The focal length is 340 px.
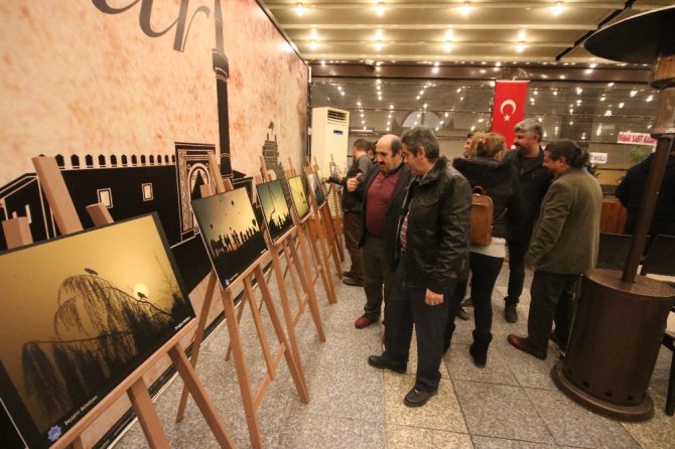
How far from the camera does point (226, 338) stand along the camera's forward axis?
2.57 metres

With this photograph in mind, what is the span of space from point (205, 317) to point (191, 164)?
1.17m

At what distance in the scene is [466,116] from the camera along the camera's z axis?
669 centimetres

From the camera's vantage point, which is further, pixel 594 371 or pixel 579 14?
pixel 579 14

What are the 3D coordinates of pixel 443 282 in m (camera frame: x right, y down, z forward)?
(0.53, 0.29, 1.69)

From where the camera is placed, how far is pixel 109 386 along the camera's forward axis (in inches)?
31.7

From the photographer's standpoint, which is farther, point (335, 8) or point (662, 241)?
point (335, 8)

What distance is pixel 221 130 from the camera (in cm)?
278

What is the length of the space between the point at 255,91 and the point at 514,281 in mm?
3107

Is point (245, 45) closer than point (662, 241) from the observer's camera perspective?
No

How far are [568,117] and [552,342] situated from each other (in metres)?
5.46

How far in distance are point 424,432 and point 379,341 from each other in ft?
2.83

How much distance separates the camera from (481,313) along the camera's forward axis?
2.21 metres

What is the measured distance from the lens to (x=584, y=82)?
5887 mm

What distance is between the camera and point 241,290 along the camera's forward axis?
10.7 ft

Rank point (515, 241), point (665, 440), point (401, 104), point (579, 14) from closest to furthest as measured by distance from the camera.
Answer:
point (665, 440) < point (515, 241) < point (579, 14) < point (401, 104)

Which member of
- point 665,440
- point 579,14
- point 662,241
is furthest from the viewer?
point 579,14

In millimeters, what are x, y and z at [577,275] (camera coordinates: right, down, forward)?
(1603, 340, 2260)

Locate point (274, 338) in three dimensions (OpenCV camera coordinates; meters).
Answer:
(-0.49, 0.89, 2.63)

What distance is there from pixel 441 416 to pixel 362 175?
217 centimetres

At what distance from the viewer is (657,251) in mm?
2191

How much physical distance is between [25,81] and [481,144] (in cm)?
227

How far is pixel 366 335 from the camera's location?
2.66 metres
